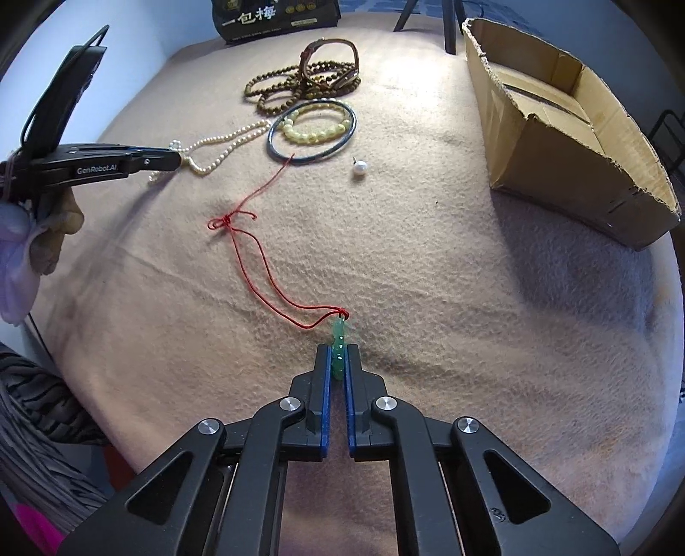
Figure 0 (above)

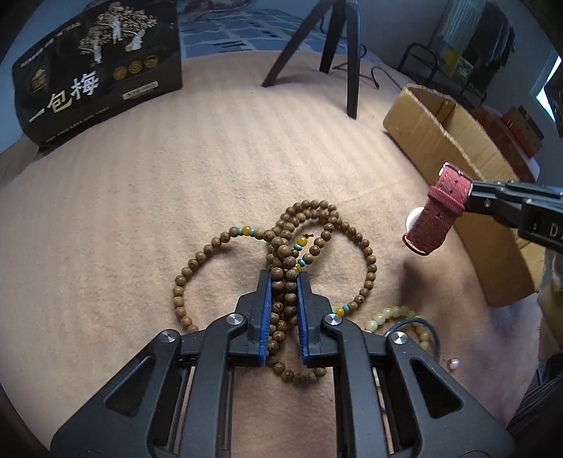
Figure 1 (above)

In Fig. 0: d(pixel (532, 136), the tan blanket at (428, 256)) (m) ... 0.088
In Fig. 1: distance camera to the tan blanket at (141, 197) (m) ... 0.141
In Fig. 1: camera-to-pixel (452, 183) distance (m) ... 0.082
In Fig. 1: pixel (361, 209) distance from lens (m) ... 0.165
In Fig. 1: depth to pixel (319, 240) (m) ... 0.139
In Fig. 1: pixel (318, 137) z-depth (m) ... 0.200
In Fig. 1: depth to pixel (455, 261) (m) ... 0.155
